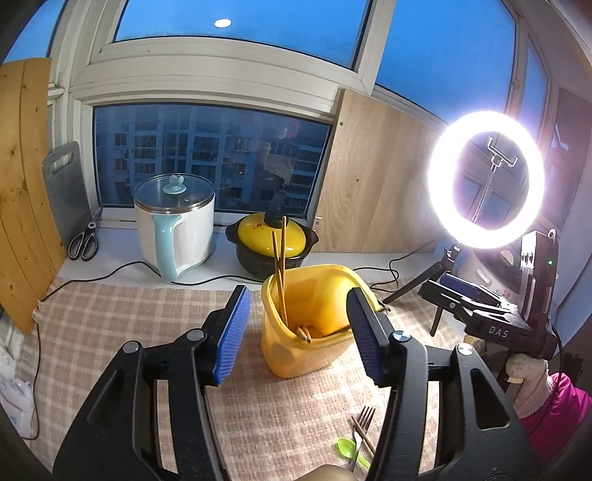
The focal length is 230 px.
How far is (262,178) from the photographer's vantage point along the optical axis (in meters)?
0.58

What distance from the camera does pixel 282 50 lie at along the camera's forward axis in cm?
35.9

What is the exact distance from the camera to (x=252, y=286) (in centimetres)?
44.2

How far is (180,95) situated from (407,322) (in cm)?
70.0

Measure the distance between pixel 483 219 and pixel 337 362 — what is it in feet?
1.24

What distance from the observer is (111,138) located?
0.39 meters

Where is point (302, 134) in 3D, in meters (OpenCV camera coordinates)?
(0.014, -0.252, 0.541)

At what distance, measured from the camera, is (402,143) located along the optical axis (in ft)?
1.70

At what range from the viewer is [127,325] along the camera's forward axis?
0.28m

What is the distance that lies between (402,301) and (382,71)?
1.990ft

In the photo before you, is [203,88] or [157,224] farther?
[203,88]

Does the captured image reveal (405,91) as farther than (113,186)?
Yes

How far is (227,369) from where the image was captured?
0.07 metres

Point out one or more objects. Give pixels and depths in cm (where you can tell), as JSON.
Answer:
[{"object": "white cooker", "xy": [177, 229], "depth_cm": 35.0}, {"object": "green spoon", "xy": [350, 449]}, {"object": "yellow lid", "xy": [267, 241]}, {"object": "yellow holder", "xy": [306, 333]}, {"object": "ring light", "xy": [485, 181]}, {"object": "checked cloth", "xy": [122, 326], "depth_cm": 27.3}]

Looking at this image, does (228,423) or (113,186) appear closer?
(228,423)

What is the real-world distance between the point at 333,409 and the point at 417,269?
52.8 cm

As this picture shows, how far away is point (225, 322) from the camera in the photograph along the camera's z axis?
8.5 cm

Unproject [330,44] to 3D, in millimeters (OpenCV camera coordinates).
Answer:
(80, -443, 392)
